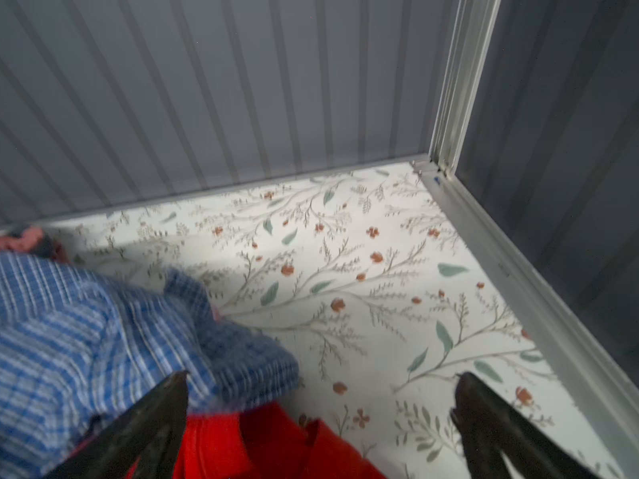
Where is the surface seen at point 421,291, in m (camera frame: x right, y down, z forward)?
(0.107, 0.050, 0.280)

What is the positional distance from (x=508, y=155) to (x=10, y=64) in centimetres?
63.0

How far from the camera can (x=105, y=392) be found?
4.75 inches

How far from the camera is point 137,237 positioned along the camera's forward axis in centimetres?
38.5

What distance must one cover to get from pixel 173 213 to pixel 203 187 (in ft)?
0.275

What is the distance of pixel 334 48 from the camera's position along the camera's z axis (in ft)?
1.177

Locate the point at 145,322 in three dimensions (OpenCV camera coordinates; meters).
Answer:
(-0.090, 0.040, 0.141)

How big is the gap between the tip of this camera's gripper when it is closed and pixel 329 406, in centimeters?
14.8

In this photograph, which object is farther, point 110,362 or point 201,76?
point 201,76

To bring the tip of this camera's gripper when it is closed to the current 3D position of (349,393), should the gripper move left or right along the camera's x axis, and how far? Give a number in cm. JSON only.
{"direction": "right", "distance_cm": 2.5}

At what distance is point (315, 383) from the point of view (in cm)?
23.3

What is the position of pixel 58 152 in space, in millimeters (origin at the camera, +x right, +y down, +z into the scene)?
(-390, -123, 405)

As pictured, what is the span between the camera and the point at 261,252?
13.47 inches

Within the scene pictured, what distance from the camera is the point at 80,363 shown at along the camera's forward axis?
130 millimetres

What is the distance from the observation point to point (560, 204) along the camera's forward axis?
283 millimetres

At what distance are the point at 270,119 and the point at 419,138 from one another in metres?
0.258

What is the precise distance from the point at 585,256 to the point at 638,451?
0.151m

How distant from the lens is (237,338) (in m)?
0.156

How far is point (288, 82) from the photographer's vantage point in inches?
15.00

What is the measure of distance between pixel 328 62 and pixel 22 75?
15.23 inches

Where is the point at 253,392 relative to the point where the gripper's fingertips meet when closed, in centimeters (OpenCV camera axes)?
(-3.4, 2.4, 4.2)

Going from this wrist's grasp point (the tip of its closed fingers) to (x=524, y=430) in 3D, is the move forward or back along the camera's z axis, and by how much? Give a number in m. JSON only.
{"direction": "back", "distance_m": 0.027}

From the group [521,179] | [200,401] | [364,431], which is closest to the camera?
[200,401]

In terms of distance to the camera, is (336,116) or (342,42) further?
(336,116)

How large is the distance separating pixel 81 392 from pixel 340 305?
202mm

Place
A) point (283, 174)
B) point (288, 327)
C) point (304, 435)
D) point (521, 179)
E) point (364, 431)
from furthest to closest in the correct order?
point (283, 174) > point (521, 179) > point (288, 327) > point (364, 431) > point (304, 435)

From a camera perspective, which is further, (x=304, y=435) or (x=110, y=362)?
(x=304, y=435)
